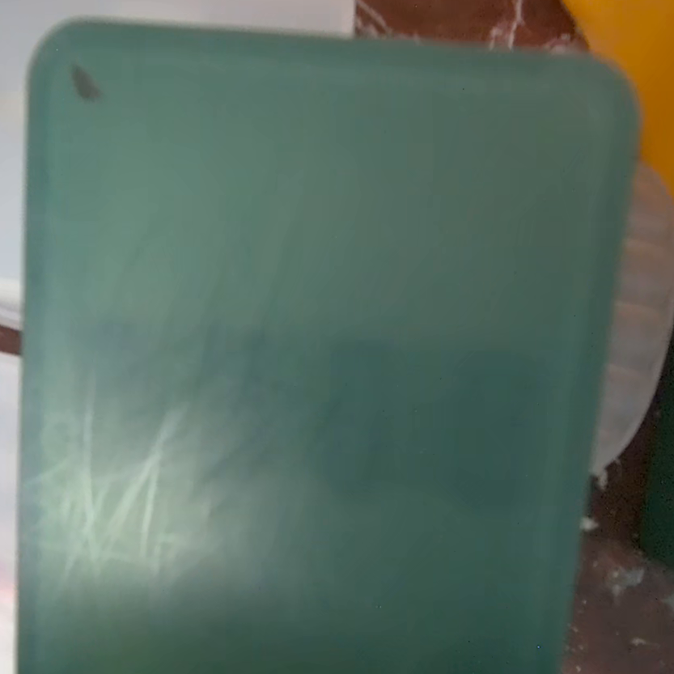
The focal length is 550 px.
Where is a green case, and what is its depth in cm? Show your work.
Position in the image: (323, 235)
Endpoints: (22, 450), (586, 467)
Span in pixels = sqrt((586 - 22)^2 + (467 - 450)^2) = 564 px
Real span ≈ 6.7 cm
Distance from the camera = focal length * real span / span in pixels = 550 * 6.7 / 564 = 6.5 cm
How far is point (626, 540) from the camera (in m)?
0.14
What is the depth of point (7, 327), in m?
0.15
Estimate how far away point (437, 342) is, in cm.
6.2
